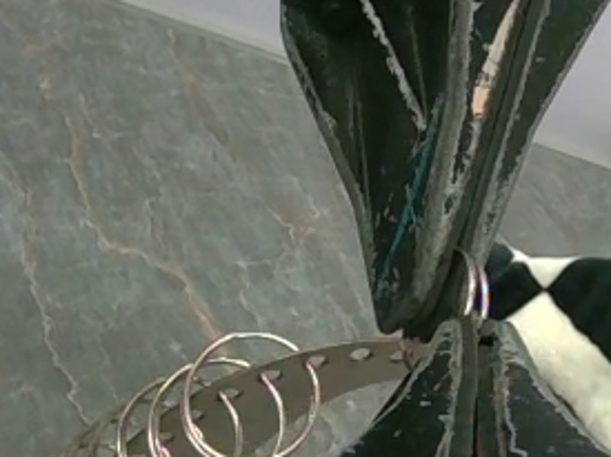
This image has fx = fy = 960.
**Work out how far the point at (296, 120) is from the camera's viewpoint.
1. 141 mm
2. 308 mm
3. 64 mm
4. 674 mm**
4

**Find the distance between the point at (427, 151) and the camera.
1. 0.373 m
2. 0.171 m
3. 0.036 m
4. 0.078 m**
2

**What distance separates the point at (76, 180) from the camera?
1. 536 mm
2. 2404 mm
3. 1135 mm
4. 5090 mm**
1

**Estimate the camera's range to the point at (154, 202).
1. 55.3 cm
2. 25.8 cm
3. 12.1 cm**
1

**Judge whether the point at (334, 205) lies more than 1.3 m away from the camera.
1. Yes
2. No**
2

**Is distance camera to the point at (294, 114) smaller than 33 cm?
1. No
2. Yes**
1

